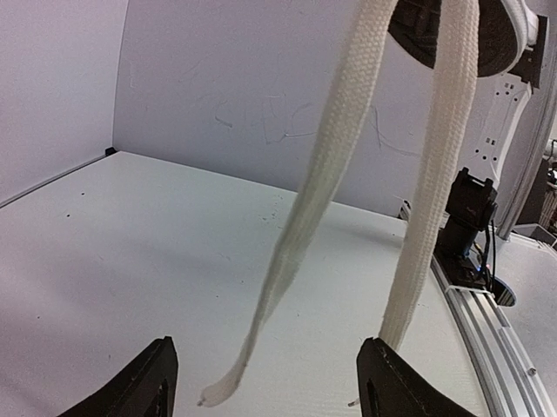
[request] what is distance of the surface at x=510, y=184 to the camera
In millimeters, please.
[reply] The surface at x=510, y=184 sits about 574 millimeters away.
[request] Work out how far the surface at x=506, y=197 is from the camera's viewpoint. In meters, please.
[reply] Maybe 0.587 meters.
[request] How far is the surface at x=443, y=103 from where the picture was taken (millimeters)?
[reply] Maybe 66 millimeters.
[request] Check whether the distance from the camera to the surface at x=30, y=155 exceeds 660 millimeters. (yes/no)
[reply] no
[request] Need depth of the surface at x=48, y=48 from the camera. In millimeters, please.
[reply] The surface at x=48, y=48 sits about 396 millimeters away.
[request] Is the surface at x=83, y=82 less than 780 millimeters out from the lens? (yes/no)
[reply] yes
